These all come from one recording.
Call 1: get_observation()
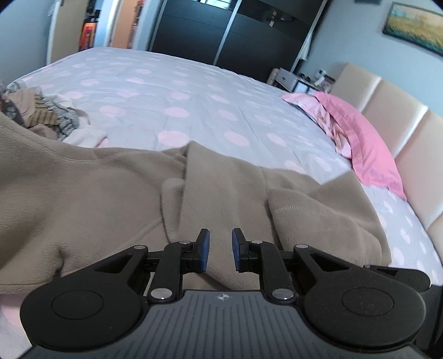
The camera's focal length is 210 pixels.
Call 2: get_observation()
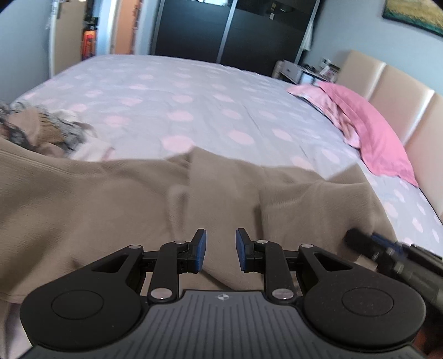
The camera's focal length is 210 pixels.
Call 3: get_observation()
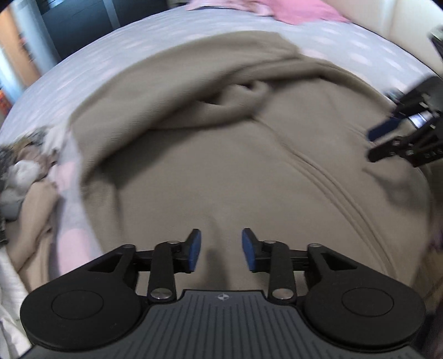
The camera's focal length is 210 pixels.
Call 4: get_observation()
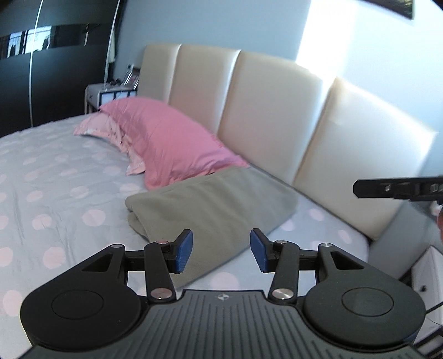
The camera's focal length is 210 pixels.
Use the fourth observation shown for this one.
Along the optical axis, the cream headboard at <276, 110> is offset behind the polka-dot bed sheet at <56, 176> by 0.237 meters.
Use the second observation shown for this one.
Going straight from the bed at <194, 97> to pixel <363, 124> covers 0.753 meters.
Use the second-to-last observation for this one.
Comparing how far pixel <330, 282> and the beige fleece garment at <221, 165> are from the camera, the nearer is pixel <330, 282>.
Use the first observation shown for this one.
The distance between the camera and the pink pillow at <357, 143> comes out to 0.784 meters.
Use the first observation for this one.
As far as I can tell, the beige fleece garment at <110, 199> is 0.239 meters from the camera.
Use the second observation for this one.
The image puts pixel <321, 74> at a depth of 1.608 meters.
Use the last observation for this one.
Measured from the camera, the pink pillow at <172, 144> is 0.734 meters away.
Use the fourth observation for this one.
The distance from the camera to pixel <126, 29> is 1.512 meters.
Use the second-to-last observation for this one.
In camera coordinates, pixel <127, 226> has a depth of 0.217 meters.
